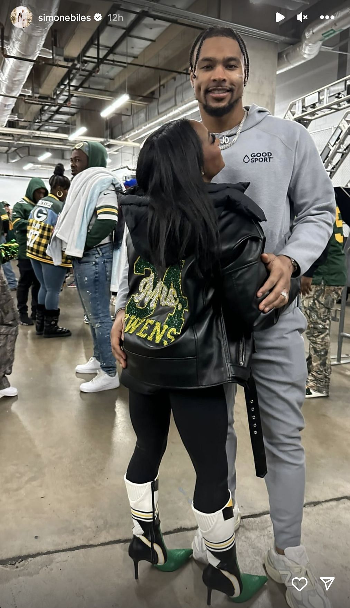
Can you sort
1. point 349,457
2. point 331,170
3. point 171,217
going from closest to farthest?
1. point 171,217
2. point 349,457
3. point 331,170

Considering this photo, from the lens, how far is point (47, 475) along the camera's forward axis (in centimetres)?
169

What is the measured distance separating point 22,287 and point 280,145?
396cm

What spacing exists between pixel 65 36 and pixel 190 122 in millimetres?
4619

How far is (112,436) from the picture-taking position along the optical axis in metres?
2.02

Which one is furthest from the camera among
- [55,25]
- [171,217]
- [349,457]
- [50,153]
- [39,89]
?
[50,153]

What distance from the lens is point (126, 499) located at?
59.9 inches

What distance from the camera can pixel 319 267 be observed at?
2471mm

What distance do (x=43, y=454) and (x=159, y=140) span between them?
1.61m

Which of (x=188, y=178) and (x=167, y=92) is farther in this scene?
(x=167, y=92)

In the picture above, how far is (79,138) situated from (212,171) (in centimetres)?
1236

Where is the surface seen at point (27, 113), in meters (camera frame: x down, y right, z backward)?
(-5.81, -4.51, -11.95)

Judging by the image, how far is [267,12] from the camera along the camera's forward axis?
1957mm

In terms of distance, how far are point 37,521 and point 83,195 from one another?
1.71 metres

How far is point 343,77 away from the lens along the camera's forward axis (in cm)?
479

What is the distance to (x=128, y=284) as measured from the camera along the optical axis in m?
0.98

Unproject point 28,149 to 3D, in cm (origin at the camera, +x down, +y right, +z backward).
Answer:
(-610, -576, -1538)

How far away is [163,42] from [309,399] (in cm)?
446

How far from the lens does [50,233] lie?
137 inches

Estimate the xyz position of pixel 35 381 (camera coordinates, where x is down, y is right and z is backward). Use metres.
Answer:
(0.55, -0.99, -2.78)

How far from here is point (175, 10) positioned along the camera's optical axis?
118 inches

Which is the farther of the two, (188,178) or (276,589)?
(276,589)

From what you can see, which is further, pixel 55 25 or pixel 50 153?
pixel 50 153
